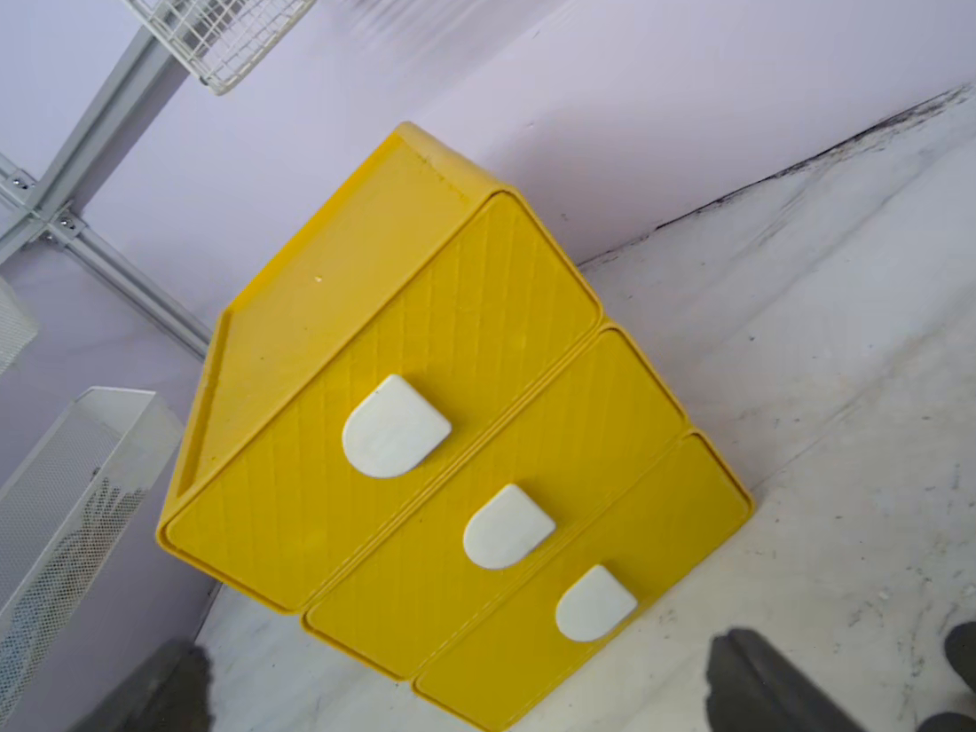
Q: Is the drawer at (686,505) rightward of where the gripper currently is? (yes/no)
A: yes
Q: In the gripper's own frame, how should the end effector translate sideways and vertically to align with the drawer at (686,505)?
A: You'd move 114 millimeters right and 119 millimeters down.
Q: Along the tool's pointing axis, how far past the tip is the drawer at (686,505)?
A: It's 166 millimeters.
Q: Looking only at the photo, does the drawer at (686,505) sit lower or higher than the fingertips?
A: The drawer at (686,505) is higher in the photo.
